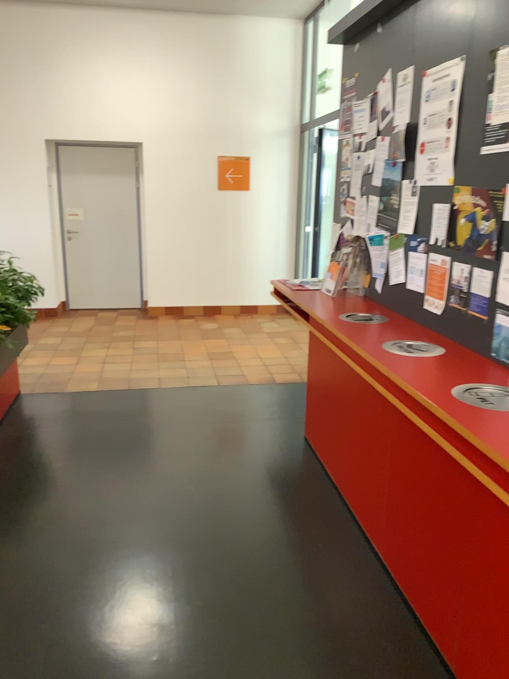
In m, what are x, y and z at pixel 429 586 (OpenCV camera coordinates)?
(0.62, 0.90, 2.01)

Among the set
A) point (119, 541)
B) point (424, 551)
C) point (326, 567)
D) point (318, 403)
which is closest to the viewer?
point (424, 551)

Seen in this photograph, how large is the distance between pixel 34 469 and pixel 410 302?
2.38m

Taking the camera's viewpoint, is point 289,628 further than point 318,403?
No

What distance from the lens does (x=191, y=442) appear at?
3.65 metres

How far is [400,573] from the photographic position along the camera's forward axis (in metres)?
2.26

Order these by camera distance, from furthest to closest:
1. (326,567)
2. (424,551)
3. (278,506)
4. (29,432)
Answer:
(29,432) → (278,506) → (326,567) → (424,551)

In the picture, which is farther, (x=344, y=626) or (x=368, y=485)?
(x=368, y=485)

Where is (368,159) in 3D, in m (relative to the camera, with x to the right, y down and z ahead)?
(0.75, -1.13, 3.71)

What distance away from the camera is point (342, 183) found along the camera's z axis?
414 cm

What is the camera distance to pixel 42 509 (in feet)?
9.45

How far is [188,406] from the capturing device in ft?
14.0

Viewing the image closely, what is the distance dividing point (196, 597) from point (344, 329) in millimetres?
1461

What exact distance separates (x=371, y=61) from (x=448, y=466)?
2.85 meters

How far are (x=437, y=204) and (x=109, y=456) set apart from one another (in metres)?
2.35

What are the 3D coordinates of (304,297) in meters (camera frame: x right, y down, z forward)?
(0.35, -0.24, 3.83)

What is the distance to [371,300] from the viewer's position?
3.62 m

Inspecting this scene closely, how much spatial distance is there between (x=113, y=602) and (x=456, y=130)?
2.50 meters

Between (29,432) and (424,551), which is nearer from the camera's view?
(424,551)

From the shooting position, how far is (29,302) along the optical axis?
14.1ft

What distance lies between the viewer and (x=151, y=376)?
4871 millimetres

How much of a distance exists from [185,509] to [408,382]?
4.53 ft

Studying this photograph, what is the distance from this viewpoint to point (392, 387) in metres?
2.27
